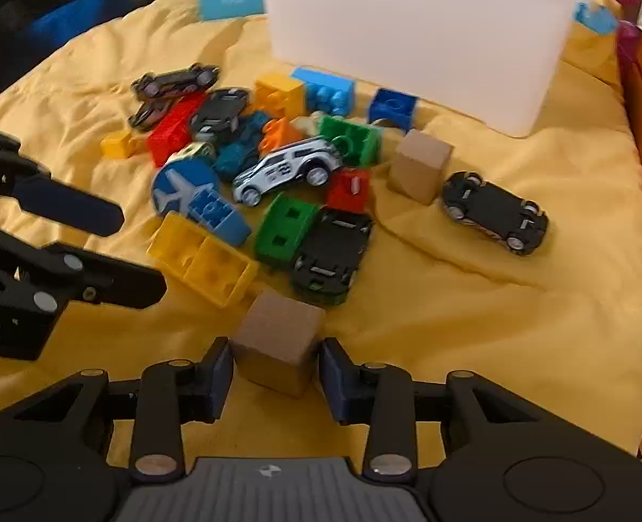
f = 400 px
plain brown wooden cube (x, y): [277, 350]
